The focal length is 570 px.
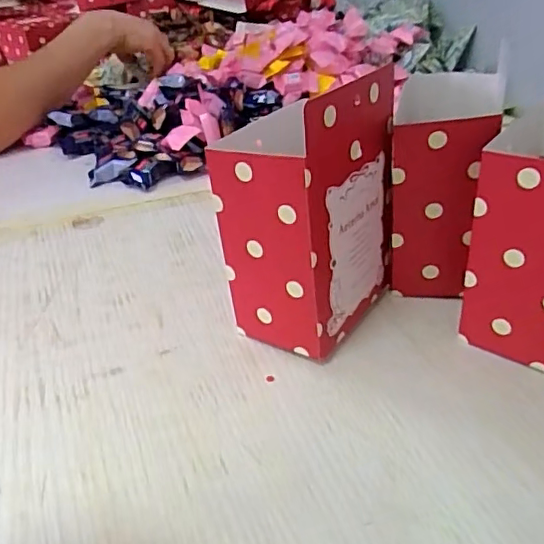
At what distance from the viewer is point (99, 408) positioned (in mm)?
315

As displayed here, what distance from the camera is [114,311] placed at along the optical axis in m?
0.392

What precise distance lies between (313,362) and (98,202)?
30.8 cm

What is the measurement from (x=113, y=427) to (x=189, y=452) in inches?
1.81

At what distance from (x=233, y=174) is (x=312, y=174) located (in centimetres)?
4.5

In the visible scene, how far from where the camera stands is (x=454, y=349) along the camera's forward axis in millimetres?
346

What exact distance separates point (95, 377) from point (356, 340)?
15.9 cm

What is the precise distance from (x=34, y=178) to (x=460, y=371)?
1.570ft

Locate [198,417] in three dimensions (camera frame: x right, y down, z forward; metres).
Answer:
(-0.040, 0.079, 0.308)

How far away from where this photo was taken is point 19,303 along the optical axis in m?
0.403

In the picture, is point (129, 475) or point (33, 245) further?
point (33, 245)

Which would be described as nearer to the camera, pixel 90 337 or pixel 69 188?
pixel 90 337

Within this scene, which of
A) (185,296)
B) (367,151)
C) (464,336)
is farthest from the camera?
(185,296)

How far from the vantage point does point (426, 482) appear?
0.883ft

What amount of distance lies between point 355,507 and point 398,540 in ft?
0.076

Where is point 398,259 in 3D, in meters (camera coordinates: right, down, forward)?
(0.084, -0.008, 0.376)

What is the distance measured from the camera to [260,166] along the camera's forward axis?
0.946 feet

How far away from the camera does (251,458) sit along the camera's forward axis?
0.929ft

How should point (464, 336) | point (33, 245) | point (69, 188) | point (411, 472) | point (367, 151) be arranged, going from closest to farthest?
point (411, 472) < point (367, 151) < point (464, 336) < point (33, 245) < point (69, 188)

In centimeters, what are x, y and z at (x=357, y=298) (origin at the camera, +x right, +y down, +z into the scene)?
(5.3, 1.6, 35.0)

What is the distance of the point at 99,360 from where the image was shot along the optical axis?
0.349 m

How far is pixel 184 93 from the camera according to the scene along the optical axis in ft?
2.189

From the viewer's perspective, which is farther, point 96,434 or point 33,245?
point 33,245
